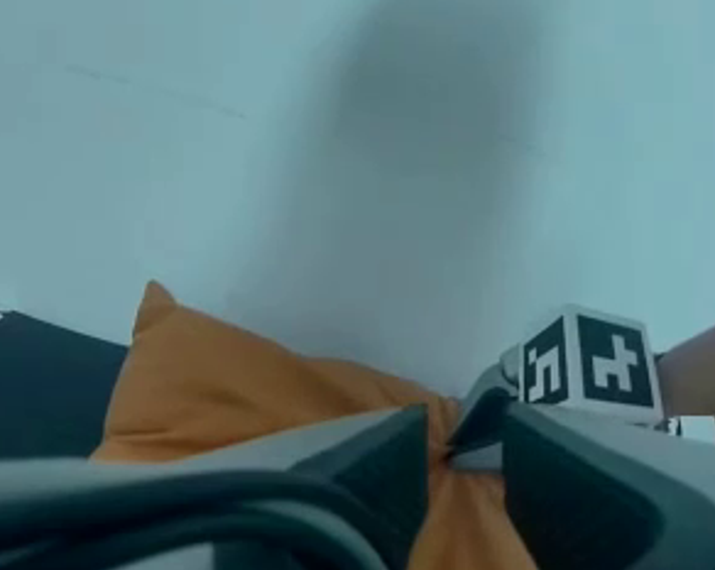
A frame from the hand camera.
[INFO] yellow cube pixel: not in frame
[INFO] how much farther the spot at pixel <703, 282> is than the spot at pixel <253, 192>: 10.3 centimetres
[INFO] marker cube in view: true
